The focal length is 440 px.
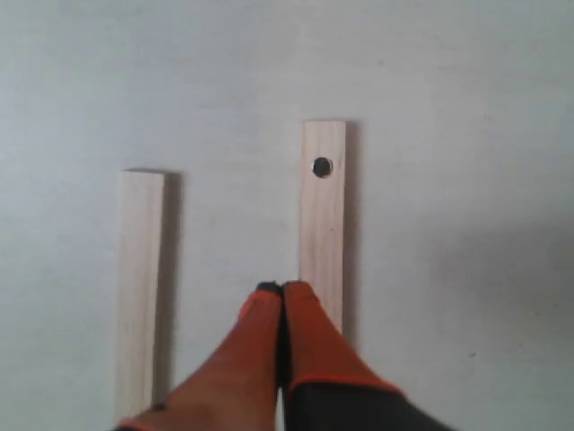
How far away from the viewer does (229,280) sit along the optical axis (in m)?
0.184

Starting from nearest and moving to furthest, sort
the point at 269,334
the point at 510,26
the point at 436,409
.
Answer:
the point at 269,334 → the point at 510,26 → the point at 436,409

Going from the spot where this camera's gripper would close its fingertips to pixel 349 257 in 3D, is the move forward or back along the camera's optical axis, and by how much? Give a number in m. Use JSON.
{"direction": "forward", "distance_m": 0.059}

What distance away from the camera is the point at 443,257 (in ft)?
0.581

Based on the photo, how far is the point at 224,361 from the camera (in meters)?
0.078

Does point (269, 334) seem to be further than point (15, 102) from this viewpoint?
No

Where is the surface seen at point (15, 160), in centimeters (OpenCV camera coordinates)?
(-11.1, -1.5, 18.3)

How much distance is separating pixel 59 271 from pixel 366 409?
164 mm

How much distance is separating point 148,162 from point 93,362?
3.57 inches

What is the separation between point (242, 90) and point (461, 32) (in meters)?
0.084

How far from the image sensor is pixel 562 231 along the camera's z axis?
172 mm

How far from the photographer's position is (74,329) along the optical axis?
0.192m

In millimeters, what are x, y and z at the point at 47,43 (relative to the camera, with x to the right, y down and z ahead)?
(-94, -61, 176)

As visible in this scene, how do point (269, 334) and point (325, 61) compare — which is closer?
point (269, 334)

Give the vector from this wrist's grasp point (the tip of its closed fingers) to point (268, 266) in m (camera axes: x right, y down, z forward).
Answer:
(-0.007, -0.004, 0.062)

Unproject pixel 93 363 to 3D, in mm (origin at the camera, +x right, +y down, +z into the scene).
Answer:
(-83, 72, 193)

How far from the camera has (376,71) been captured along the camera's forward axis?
169 millimetres

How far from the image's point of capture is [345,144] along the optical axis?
0.173m

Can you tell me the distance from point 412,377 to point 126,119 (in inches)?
6.19

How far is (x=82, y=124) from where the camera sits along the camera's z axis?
0.588 feet

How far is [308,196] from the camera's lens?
176mm

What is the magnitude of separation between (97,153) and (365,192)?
10.9 cm

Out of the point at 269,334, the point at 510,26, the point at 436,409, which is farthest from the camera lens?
the point at 436,409

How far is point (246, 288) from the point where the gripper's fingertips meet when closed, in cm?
6.7

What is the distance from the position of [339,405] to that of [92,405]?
172mm

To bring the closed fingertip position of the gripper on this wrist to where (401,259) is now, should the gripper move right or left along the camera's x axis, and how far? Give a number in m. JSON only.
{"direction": "right", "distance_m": 0.047}

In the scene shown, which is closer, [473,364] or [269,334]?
[269,334]
